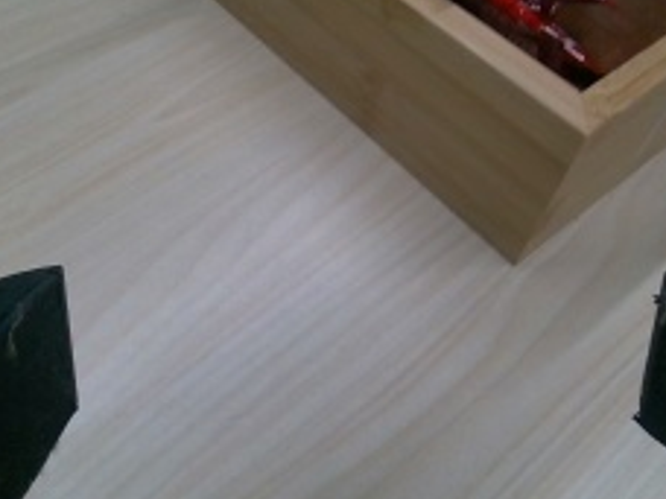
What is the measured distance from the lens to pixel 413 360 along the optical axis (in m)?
0.229

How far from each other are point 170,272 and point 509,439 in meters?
0.137

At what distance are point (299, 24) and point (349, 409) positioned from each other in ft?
0.551

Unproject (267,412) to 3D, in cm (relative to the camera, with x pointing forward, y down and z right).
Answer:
(21.5, 5.6, -2.3)

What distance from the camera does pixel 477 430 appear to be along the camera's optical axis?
216 mm

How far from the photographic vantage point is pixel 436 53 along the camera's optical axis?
222mm

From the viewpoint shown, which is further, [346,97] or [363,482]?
[346,97]

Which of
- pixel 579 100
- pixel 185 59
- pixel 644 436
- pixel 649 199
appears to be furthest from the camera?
pixel 185 59

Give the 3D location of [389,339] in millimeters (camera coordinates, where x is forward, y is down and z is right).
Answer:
(233, 33, 20)

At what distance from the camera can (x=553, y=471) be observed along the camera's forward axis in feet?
0.688

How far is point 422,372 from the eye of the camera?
226mm

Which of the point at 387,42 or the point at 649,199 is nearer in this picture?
the point at 387,42

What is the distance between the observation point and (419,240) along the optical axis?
0.257 m

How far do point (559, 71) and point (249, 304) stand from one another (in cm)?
15.2

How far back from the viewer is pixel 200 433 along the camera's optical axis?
0.691ft

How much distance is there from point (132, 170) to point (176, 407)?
109 millimetres

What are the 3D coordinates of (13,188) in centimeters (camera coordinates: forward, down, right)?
(26.2, -2.6, -13.6)

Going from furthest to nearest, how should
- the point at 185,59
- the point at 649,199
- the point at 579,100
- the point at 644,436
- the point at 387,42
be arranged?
the point at 185,59 > the point at 649,199 > the point at 387,42 > the point at 644,436 > the point at 579,100

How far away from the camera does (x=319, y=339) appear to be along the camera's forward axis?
0.231 meters

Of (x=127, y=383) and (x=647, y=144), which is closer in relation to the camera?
(x=127, y=383)

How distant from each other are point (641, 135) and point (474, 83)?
0.235 ft

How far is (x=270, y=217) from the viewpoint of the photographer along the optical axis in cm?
26.0

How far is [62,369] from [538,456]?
0.172 meters
